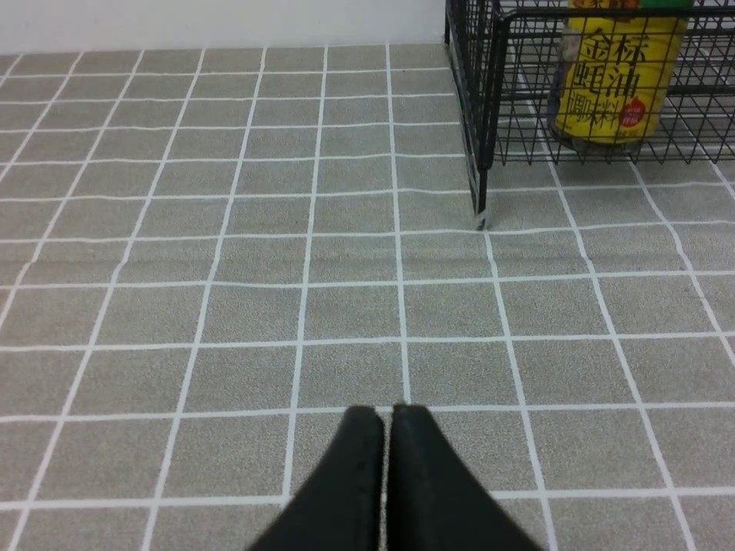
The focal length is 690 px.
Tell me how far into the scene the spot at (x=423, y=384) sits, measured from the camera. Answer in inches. Approx. 12.0 inches.
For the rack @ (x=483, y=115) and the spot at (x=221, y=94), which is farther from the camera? The spot at (x=221, y=94).
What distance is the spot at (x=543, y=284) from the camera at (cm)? Approx. 35.3 centimetres.
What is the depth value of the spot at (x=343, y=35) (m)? Approx. 0.572 metres.
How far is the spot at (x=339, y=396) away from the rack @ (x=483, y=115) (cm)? Approx. 15.7 centimetres.
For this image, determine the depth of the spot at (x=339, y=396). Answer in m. Approx. 0.300 metres.
